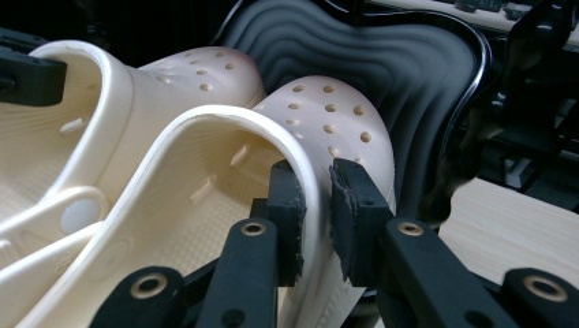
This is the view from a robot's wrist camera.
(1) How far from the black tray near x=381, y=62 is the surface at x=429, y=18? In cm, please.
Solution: 6.7 centimetres.
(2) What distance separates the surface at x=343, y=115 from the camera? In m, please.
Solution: 0.157 metres.
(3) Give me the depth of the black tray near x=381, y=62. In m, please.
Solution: 0.295 metres.
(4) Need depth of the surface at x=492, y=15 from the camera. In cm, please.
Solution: 102.7 centimetres.
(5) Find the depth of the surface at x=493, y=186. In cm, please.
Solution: 46.3 centimetres.
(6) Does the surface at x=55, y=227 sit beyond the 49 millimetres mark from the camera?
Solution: Yes.
